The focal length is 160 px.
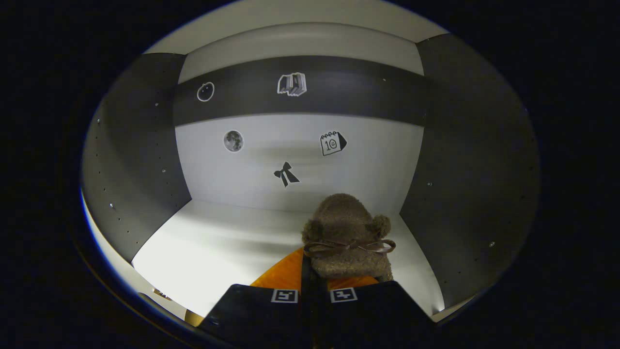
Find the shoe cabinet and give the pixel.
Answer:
(145, 160)

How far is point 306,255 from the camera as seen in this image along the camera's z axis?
11.3cm

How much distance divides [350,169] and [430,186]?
146 mm

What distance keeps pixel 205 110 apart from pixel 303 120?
19.4 cm

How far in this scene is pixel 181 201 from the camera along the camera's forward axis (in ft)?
0.879

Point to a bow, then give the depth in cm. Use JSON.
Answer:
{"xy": [286, 175], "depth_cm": 27.2}

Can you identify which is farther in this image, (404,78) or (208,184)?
(208,184)

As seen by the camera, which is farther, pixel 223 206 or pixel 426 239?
pixel 223 206

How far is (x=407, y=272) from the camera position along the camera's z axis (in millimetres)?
153

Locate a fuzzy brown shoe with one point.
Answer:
(346, 237)

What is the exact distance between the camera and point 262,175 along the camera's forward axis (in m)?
0.275

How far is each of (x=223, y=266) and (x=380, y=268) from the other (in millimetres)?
199

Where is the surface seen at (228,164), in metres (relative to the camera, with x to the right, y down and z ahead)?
(-0.158, -0.031, 0.267)

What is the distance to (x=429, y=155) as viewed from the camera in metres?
0.204

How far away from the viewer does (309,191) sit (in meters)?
0.284

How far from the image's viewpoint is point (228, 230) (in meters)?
0.236

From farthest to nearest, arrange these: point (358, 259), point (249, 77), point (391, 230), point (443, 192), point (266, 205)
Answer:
point (266, 205) → point (391, 230) → point (249, 77) → point (443, 192) → point (358, 259)

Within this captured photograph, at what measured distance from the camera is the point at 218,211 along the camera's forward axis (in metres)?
0.287

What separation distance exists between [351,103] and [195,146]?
0.310 meters

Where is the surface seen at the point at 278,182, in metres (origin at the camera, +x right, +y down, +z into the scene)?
(-0.059, 0.009, 0.279)
